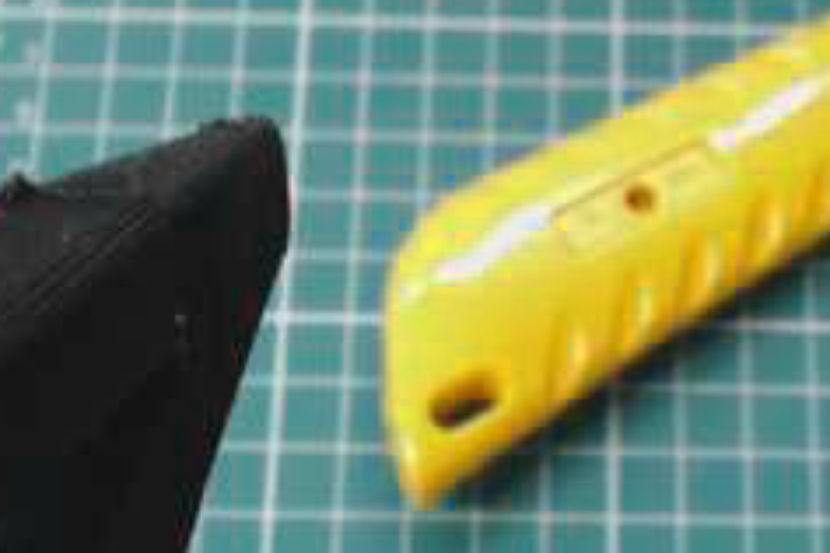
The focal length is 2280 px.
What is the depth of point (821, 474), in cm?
32.7
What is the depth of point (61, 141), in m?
0.34
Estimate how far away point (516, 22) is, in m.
0.35
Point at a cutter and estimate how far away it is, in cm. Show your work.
Location: (733, 201)
Edges: (684, 83), (795, 257)
Size in the image = sqrt((795 - 684)^2 + (257 - 83)^2) = 206 px
Real size: about 3.0 cm
Depth = focal length * real size / size in the image = 2280 * 3.0 / 206 = 33.2 cm
